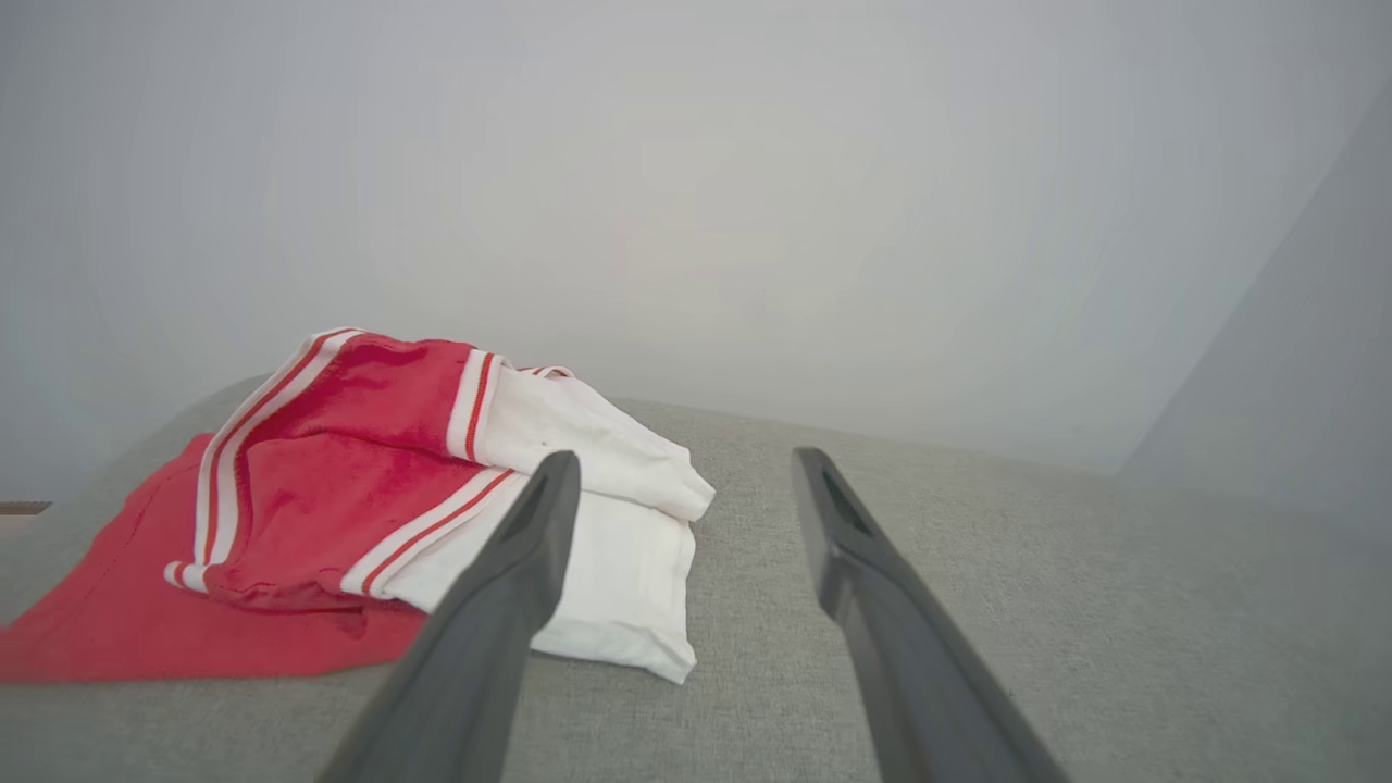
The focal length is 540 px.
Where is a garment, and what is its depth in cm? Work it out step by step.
Position in the image: (359, 499)
Opposite edges: (357, 665), (358, 328)
Apparent size = √((358 - 357)² + (665 - 328)²) = 337 px
True size ≈ 15.3 cm
Distance from the camera = focal length × true size / apparent size = 540 × 15.3 / 337 = 24.5 cm
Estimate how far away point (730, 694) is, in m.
0.226
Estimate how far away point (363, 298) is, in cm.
57.2
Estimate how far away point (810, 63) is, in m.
0.467
